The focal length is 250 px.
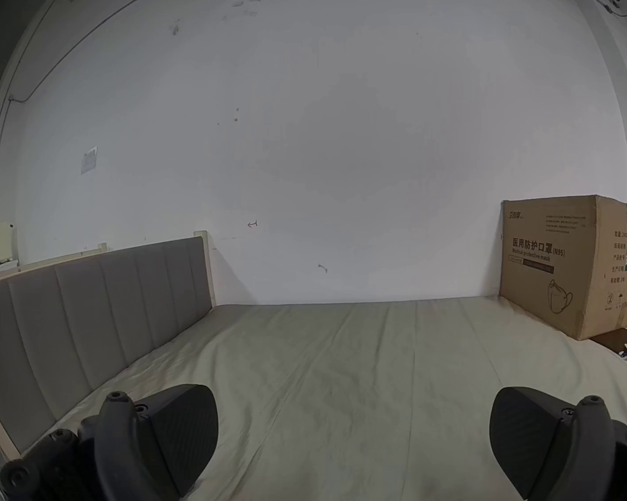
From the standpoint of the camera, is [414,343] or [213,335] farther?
[213,335]

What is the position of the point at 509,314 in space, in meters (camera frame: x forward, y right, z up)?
(0.791, 0.794, -0.255)

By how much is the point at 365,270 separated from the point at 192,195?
97.2 centimetres

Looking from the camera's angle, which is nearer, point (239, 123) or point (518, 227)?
point (518, 227)

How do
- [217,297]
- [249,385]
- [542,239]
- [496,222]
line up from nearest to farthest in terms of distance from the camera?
[249,385], [542,239], [496,222], [217,297]

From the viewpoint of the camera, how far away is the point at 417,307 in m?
1.007

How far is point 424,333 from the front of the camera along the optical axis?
2.441ft

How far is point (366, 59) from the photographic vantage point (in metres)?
1.029

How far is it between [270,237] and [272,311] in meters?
0.352

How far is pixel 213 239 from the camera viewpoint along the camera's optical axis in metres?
1.253

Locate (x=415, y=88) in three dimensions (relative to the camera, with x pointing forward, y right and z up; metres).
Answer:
(1.013, 0.464, 0.816)

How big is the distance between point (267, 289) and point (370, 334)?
0.619m

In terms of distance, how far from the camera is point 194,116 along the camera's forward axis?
118.8cm

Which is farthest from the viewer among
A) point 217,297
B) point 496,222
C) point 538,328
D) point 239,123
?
point 217,297

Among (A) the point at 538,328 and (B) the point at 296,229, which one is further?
(B) the point at 296,229

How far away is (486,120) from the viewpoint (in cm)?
97.0

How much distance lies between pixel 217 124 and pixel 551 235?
1.609 m

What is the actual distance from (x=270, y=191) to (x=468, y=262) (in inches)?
40.45

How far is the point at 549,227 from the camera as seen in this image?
0.675m

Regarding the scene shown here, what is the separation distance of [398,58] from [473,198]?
820 millimetres

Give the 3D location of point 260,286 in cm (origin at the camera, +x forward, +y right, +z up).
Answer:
(124.5, -26.6, -17.8)

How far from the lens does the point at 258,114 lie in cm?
114.7

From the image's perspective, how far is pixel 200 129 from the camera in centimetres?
119.3
